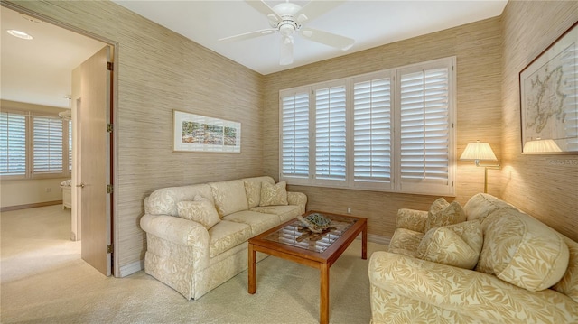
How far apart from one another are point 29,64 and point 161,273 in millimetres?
4058

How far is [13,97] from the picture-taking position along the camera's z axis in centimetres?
525

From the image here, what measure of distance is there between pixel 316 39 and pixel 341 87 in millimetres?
1680

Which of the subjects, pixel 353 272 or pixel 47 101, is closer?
pixel 353 272

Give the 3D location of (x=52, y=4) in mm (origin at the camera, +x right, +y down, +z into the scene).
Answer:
(-2136, -1429, 1983)

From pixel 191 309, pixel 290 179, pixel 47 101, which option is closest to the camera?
pixel 191 309

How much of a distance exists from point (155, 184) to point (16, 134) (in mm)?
5858

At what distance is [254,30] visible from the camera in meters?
2.90

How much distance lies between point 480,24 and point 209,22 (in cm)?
340

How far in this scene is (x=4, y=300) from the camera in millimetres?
2049

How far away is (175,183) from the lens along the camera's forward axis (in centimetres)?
300

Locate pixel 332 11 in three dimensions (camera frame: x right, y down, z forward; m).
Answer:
(0.50, -1.72, 2.50)

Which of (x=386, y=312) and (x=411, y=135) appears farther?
(x=411, y=135)

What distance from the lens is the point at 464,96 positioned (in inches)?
113

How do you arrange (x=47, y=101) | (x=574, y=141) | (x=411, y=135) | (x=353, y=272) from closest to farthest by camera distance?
1. (x=574, y=141)
2. (x=353, y=272)
3. (x=411, y=135)
4. (x=47, y=101)

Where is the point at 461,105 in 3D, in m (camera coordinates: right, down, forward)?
(2.27, -0.75, 2.88)

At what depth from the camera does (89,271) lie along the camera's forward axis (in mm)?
2568

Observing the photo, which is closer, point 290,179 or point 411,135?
point 411,135

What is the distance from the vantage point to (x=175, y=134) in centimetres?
297

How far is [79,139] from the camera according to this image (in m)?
3.33

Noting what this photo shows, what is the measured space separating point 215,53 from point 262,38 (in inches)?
35.9

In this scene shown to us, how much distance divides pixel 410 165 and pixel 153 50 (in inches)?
147

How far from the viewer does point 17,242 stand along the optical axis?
341 centimetres
